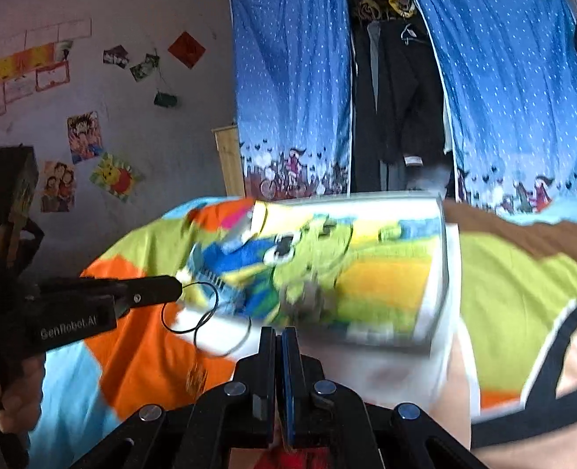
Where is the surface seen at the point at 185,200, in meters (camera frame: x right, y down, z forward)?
(-0.906, -0.318, 2.279)

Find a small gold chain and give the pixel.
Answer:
[196,375]

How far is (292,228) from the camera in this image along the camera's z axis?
0.471m

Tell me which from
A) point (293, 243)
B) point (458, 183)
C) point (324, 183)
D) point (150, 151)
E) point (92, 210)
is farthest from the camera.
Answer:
point (150, 151)

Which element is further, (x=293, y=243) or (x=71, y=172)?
(x=71, y=172)

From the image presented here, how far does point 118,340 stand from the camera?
307mm

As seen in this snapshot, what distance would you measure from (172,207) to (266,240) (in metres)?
1.985

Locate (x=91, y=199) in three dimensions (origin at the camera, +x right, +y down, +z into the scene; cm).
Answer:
(-144.7, -30.3, 161.0)

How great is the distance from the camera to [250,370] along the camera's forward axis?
8.3 centimetres

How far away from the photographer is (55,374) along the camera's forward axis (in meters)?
0.237

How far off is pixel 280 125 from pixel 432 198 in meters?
0.984

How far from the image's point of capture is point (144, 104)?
1.810 metres

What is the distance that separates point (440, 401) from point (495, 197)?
87.5cm

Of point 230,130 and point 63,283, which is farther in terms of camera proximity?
point 230,130

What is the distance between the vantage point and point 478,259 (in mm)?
275

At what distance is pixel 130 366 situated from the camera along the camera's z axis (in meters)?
0.285

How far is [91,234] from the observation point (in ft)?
5.407
